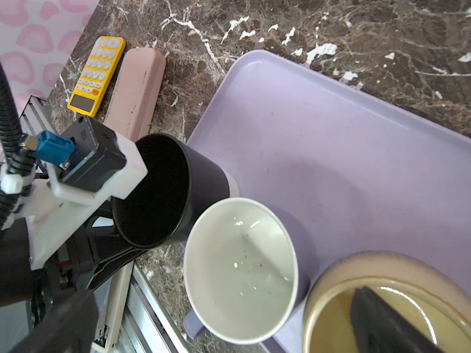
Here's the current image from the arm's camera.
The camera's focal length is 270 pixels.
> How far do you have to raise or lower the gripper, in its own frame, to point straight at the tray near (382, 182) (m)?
down: 0.03 meters
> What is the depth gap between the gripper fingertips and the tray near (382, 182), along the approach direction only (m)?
around 0.12 meters
